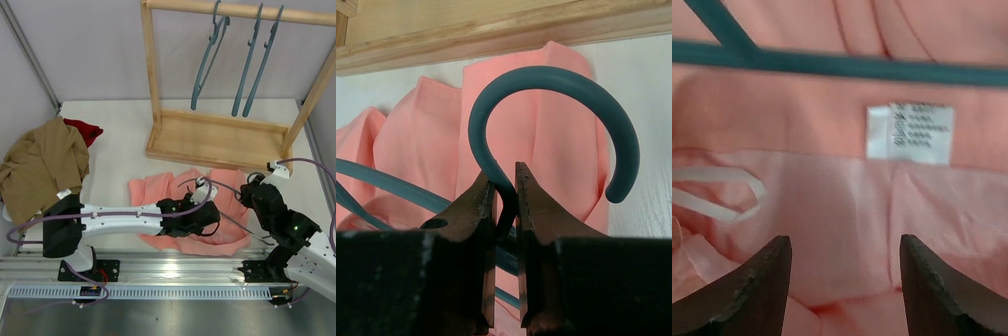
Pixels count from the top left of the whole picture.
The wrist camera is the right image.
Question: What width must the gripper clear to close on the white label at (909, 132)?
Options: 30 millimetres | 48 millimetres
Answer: 30 millimetres

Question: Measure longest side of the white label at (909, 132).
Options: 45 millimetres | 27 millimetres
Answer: 45 millimetres

